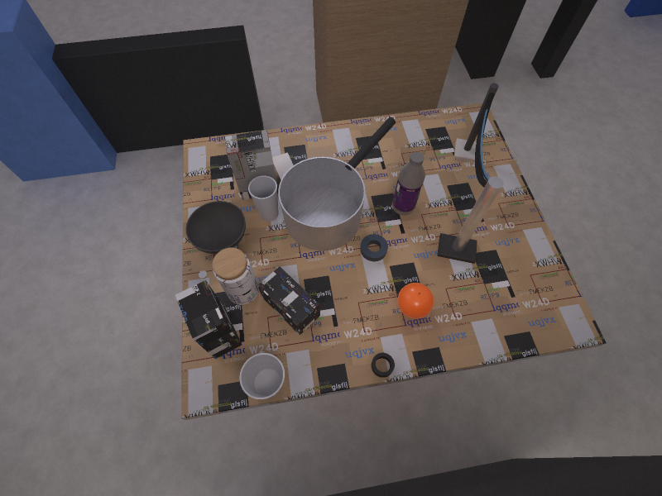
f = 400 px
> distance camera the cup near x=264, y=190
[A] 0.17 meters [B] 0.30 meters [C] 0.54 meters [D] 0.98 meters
[D] 0.98 meters
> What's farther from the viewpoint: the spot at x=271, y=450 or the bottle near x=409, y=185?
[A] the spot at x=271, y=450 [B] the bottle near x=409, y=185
[A] the spot at x=271, y=450
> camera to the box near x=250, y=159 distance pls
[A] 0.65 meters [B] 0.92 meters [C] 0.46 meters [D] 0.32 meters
[B] 0.92 meters
